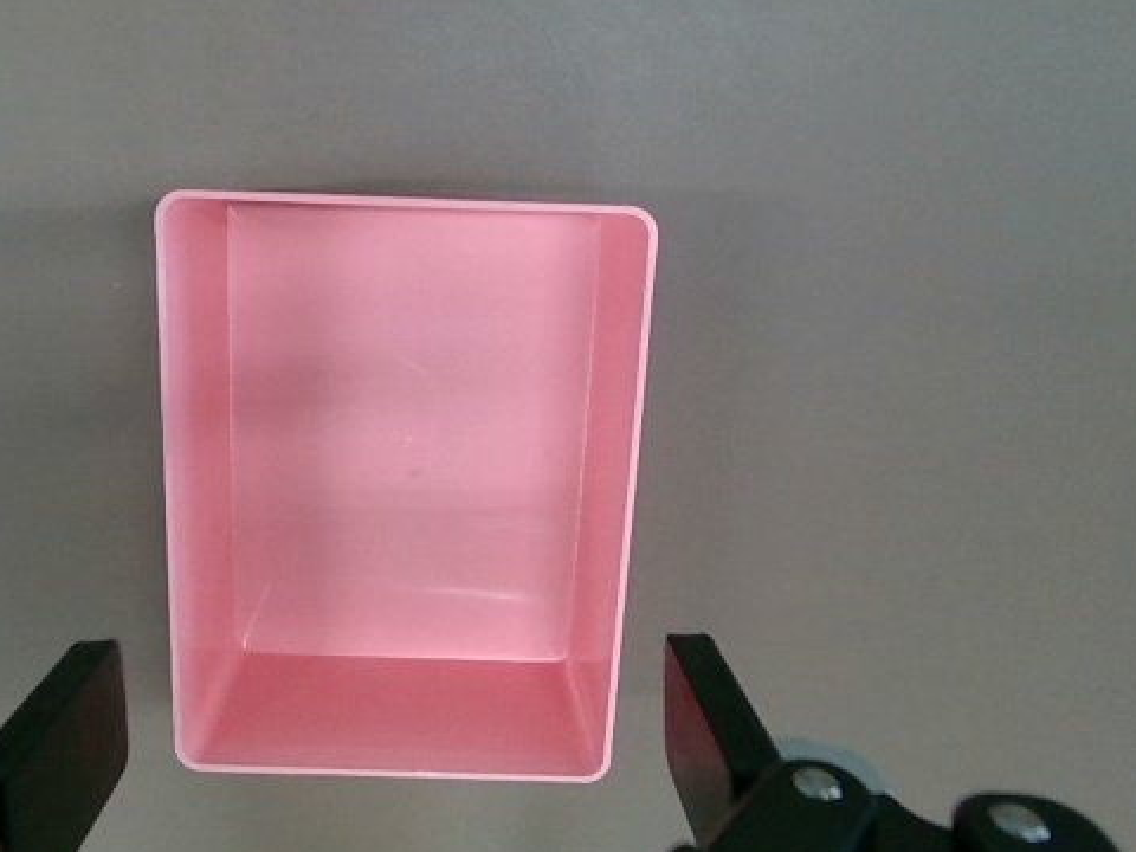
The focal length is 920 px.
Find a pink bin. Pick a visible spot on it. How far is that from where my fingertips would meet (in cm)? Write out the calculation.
Where the fingertips would meet: at (394, 651), depth ~ 16.4 cm
Pink bin: at (403, 434), depth ~ 56.5 cm
Ahead = object depth - fingertip depth = 56.5 - 16.4 = 40.1 cm
Right of the fingertips ~ -2.1 cm
Down from the fingertips ~ 1.2 cm
Distance = sqrt(ahead**2 + right**2 + down**2) = sqrt(40.1**2 + (-2.1)**2 + 1.2**2) = 40.2 cm
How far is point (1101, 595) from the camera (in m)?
0.590
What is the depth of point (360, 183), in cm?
53.2
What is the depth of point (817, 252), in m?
0.540
